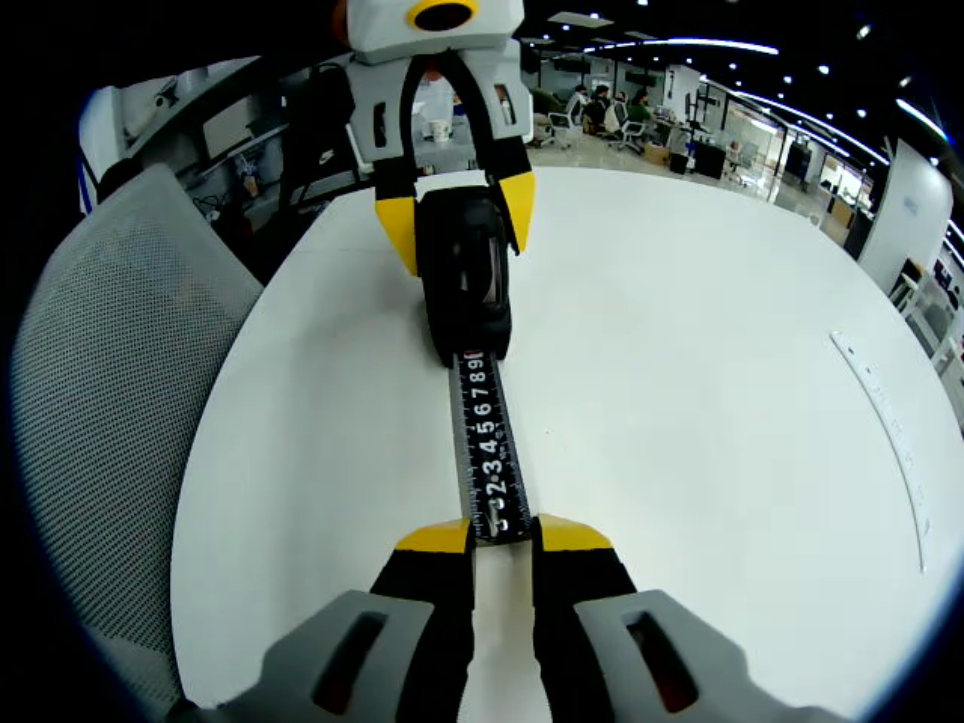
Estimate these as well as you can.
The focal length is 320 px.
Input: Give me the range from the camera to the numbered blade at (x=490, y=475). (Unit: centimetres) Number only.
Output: 13.0
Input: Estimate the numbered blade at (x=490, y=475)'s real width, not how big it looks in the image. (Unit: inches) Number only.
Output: 1.0
